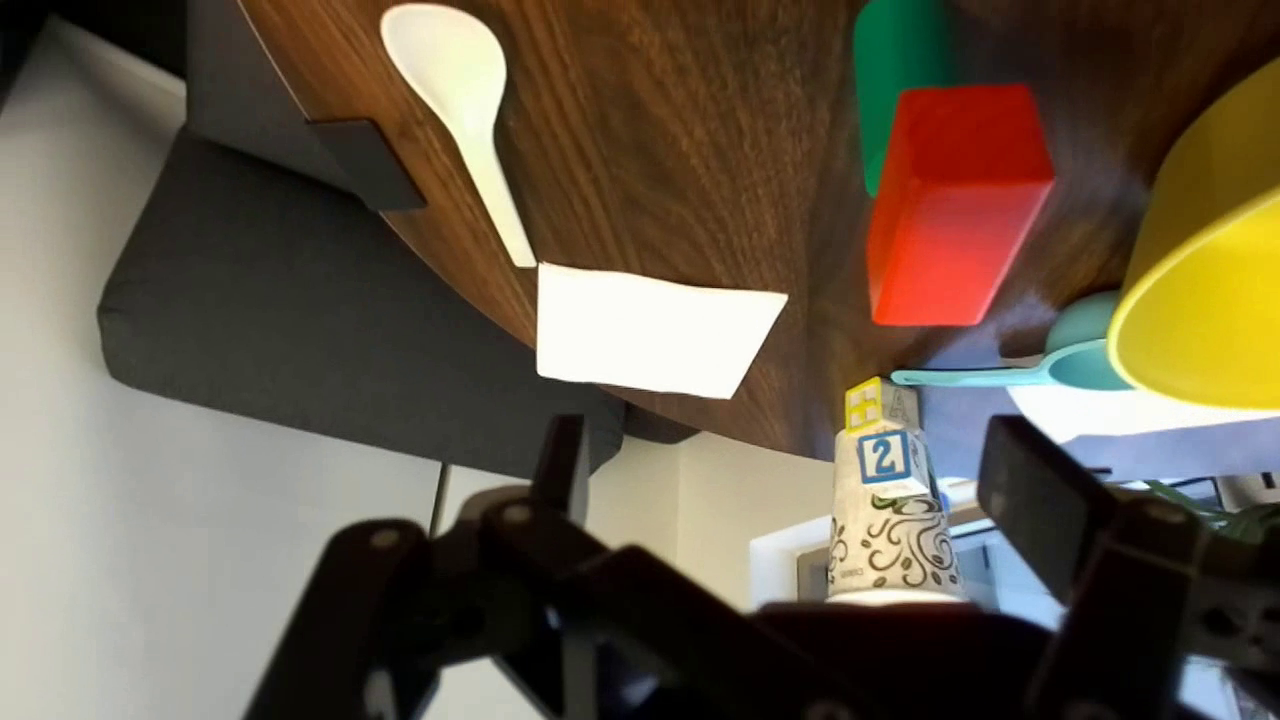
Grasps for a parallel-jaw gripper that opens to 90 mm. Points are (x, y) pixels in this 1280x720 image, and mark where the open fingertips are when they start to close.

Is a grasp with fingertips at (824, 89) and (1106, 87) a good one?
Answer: Yes

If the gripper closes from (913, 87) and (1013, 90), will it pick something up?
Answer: No

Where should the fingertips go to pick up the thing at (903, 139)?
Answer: [[860, 259], [1034, 46]]

